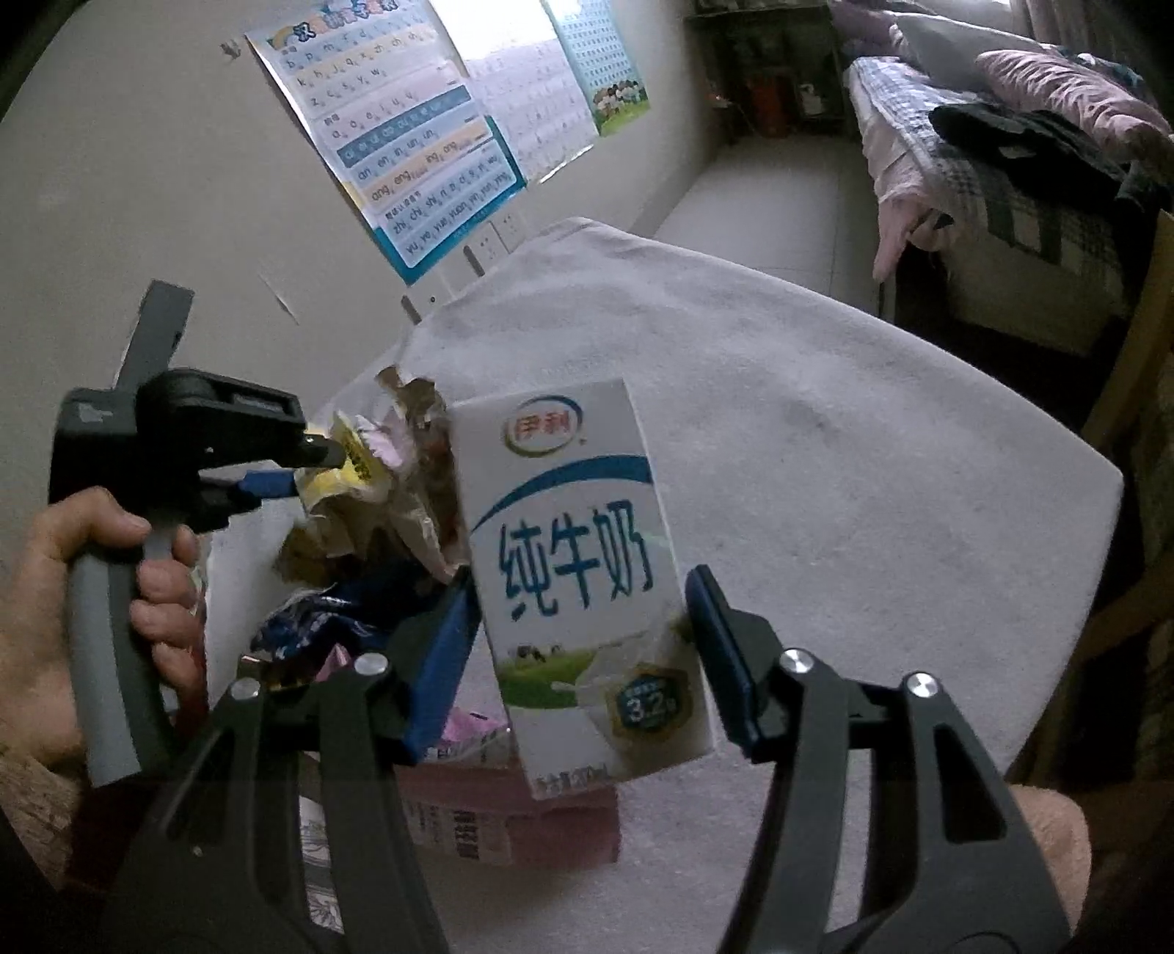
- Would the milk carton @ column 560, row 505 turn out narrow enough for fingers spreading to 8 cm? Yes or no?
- yes
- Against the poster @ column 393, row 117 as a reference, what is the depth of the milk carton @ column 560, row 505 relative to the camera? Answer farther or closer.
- closer
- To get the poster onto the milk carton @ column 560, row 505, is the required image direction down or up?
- down
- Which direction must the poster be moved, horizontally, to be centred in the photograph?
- right
